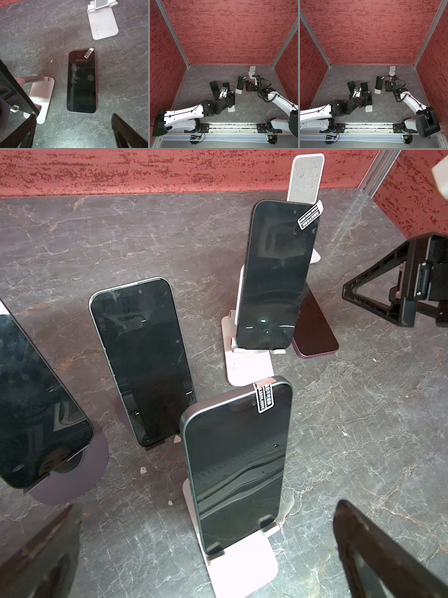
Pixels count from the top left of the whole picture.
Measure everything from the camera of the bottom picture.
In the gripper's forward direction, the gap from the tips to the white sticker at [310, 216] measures 22.9 cm.
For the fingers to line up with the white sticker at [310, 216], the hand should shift 10.3 cm right.
